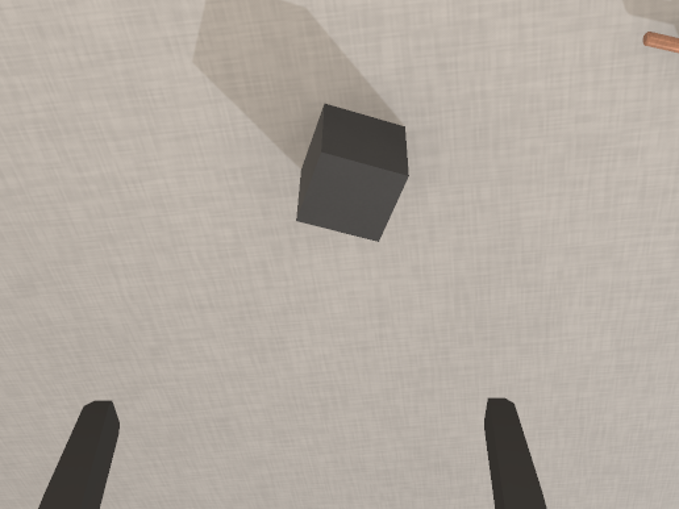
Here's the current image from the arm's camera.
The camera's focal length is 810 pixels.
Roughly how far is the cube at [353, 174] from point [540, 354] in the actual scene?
Straight line: 13.1 centimetres.
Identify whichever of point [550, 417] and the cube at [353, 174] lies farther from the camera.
Point [550, 417] lies farther out.
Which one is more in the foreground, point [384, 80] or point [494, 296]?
Point [384, 80] is closest.
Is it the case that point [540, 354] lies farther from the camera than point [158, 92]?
Yes.
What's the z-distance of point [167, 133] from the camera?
Its depth is about 25.2 centimetres.
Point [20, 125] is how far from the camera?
Roughly 25.2 centimetres.
